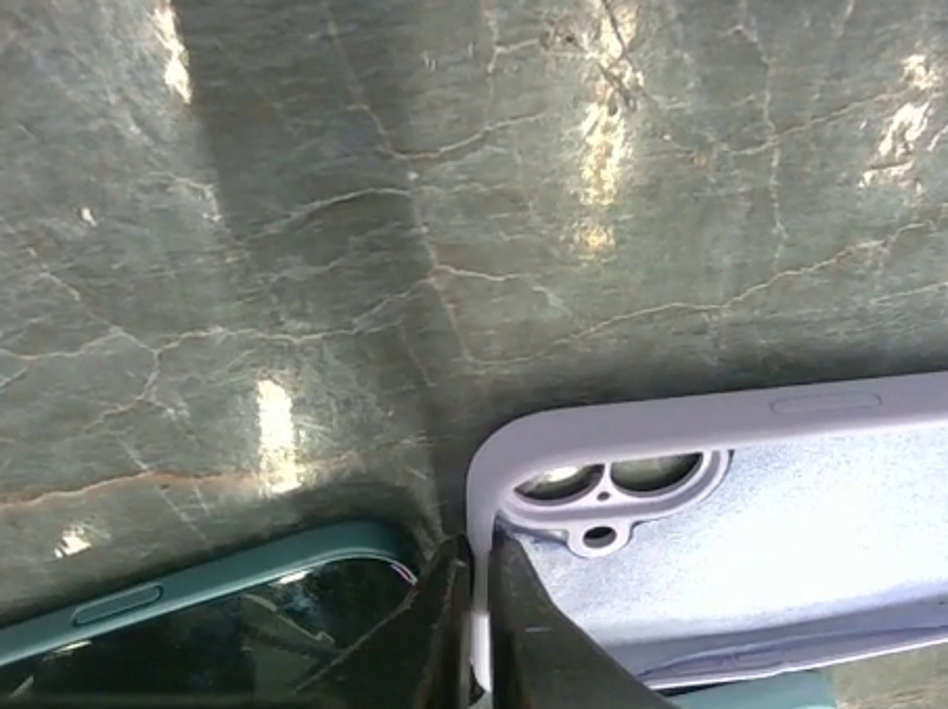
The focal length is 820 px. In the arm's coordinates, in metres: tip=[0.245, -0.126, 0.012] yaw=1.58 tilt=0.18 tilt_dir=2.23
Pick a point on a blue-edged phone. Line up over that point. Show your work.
Blue-edged phone: at (256, 618)
Going straight down, the gripper lands at: (476, 538)
Error right in the image ≈ -0.041 m
Error up in the image ≈ -0.006 m
Image right, in the arm's axes = (cos(yaw), sin(yaw)) = (cos(1.58), sin(1.58)) = (-0.009, 1.000)
Image up, in the arm's axes = (-sin(yaw), cos(yaw)) = (-1.000, -0.009)
Move = error right · image right + error up · image up = -0.041 · (-0.009, 1.000) + (-0.006) · (-1.000, -0.009) = (0.006, -0.041) m
Target = tip + move = (0.245, -0.126) + (0.006, -0.041) = (0.251, -0.167) m
Distance to move = √(0.006² + (-0.041)²) = 0.041 m
Lined up before moving (within 0.02 m)? 0.041 ≥ 0.02, so no
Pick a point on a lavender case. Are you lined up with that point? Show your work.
Lavender case: at (725, 536)
Going straight down, the gripper lands at: (476, 538)
Error right in the image ≈ 0.047 m
Error up in the image ≈ -0.004 m
Image right, in the arm's axes = (cos(yaw), sin(yaw)) = (cos(1.58), sin(1.58)) = (-0.009, 1.000)
Image up, in the arm's axes = (-sin(yaw), cos(yaw)) = (-1.000, -0.009)
Move = error right · image right + error up · image up = 0.047 · (-0.009, 1.000) + (-0.004) · (-1.000, -0.009) = (0.004, 0.047) m
Target = tip + move = (0.245, -0.126) + (0.004, 0.047) = (0.249, -0.079) m
Distance to move = √(0.004² + 0.047²) = 0.047 m
Lined up (within 0.02 m)? 0.047 ≥ 0.02, so no
